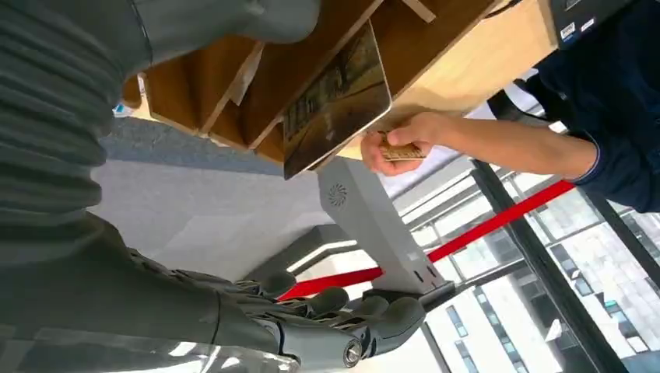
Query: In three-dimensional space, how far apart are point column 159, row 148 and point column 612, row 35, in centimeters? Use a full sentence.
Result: The distance from point column 159, row 148 to point column 612, row 35 is 158.3 cm.
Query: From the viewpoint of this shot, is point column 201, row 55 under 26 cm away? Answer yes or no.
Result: Yes
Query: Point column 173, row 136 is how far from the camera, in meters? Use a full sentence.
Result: The range from the camera to point column 173, row 136 is 1.487 m.
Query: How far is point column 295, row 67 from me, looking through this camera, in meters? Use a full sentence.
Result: The distance between the lens and point column 295, row 67 is 0.154 m.
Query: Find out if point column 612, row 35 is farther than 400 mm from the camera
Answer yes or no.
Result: Yes
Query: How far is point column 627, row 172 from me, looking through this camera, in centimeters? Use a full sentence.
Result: The range from the camera to point column 627, row 172 is 52.1 cm.
